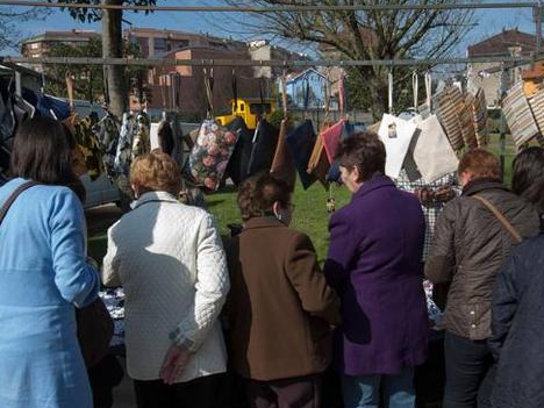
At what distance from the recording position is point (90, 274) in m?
2.32

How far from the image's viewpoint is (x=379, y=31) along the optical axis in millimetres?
10741

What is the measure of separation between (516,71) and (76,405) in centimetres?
425

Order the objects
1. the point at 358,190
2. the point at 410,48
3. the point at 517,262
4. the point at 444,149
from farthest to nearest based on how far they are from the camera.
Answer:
the point at 410,48, the point at 444,149, the point at 358,190, the point at 517,262

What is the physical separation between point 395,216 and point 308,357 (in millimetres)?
692

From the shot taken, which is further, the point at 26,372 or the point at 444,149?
the point at 444,149

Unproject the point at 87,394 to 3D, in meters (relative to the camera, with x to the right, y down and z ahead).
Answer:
(-0.70, 0.73, 2.49)

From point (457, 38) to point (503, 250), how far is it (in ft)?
33.4

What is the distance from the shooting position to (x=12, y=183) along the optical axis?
2367mm

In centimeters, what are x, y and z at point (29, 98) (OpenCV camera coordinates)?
(-162, -71, 437)

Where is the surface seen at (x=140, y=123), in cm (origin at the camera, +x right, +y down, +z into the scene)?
(-91, -55, 447)

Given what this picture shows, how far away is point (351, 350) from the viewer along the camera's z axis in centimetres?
278

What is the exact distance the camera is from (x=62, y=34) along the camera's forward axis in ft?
140

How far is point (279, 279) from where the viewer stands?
8.60 feet

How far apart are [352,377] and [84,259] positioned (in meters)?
1.30

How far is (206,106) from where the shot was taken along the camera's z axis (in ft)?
16.5

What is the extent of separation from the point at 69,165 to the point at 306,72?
2.62 m

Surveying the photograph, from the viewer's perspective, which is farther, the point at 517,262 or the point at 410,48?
the point at 410,48

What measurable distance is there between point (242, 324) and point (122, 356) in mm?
906

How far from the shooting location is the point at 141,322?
269 centimetres

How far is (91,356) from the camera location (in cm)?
272

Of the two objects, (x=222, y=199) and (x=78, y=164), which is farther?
(x=222, y=199)

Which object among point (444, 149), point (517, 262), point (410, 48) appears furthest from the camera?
point (410, 48)
